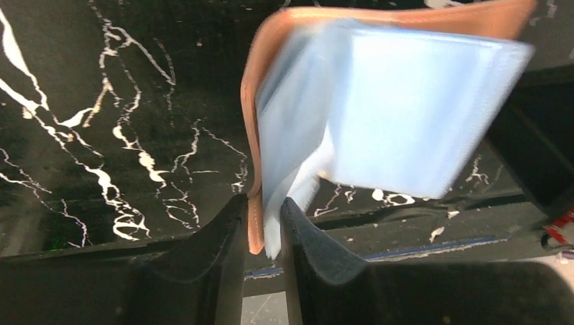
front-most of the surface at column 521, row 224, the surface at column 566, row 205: surface at column 566, row 205
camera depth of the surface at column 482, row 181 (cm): 28.2
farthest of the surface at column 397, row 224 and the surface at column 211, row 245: surface at column 397, row 224
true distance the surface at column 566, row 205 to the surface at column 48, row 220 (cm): 30.3
